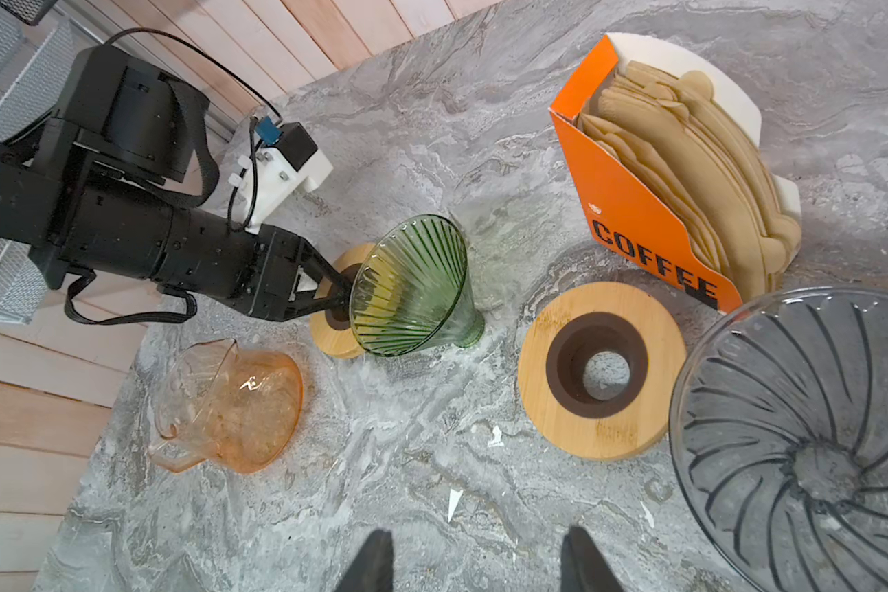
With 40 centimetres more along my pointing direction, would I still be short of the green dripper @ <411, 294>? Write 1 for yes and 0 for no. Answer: 0
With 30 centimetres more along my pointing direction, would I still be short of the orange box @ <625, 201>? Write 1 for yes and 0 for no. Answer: 0
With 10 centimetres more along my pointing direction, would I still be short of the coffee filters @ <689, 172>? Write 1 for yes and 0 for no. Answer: 1
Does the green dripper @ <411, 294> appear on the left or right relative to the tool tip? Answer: Left.
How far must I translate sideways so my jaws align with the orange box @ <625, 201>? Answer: Right: 0.083 metres.
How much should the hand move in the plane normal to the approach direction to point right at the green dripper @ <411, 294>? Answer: Left: 0.044 metres, down: 0.067 metres.
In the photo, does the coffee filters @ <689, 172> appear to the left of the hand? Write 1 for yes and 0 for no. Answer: 0
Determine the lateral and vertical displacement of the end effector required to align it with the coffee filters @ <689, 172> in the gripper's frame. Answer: Right: 0.113 metres, up: 0.032 metres.
